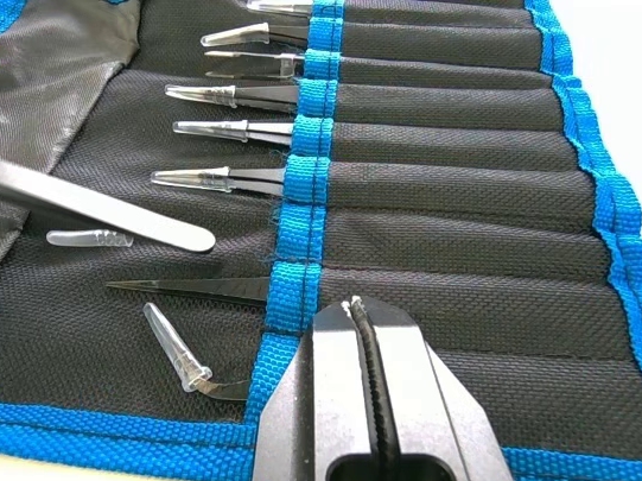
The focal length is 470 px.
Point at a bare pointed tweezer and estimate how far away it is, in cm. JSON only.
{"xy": [277, 133], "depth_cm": 14.5}
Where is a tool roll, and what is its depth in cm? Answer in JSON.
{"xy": [456, 192], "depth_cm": 13.0}
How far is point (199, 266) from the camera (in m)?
0.116
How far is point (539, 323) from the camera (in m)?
0.107
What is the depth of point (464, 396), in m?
0.064
